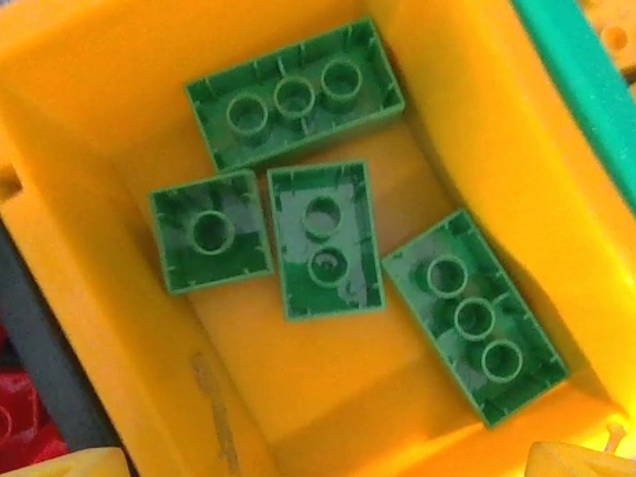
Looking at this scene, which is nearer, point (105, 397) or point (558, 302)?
point (105, 397)

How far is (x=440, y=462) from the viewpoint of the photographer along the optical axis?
0.17 metres

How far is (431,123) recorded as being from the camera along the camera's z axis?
0.564 feet

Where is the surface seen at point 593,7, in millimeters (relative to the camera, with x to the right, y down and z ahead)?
(80, -67, 160)

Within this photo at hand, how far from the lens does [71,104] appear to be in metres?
0.15

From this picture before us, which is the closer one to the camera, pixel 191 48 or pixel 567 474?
pixel 567 474

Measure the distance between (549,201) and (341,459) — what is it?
0.371 feet

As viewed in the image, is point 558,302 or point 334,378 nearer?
point 558,302

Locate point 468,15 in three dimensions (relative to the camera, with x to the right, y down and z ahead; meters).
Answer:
(0.034, -0.050, 0.123)

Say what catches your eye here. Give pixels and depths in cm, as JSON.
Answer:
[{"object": "yellow bin", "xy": [117, 65], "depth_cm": 14.3}]

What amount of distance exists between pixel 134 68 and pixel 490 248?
0.12 meters

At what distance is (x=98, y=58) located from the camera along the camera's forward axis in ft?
0.44

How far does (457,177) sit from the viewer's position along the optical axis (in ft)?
0.57

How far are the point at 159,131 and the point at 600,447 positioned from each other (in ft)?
0.56

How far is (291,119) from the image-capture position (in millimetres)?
173

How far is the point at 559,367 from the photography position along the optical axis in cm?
16.9

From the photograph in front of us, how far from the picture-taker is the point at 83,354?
113 millimetres

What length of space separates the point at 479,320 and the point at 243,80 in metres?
0.11
